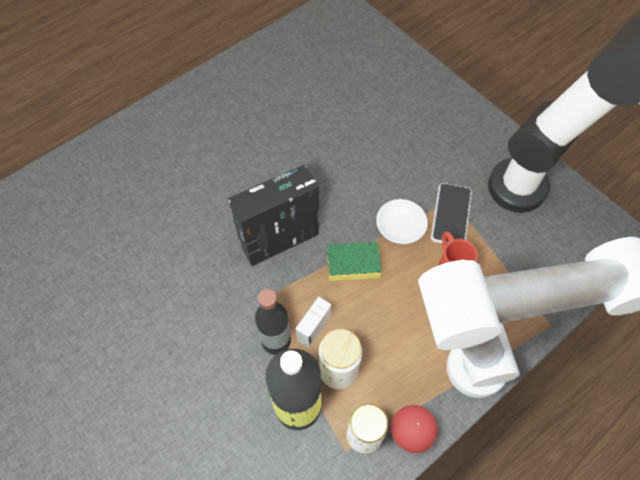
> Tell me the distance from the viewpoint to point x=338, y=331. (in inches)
41.6 inches
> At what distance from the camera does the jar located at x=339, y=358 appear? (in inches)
40.7 inches
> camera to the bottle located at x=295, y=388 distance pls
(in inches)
35.3 inches
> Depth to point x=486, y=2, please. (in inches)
102.5 inches
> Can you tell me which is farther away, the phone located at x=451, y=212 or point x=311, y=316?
The phone located at x=451, y=212
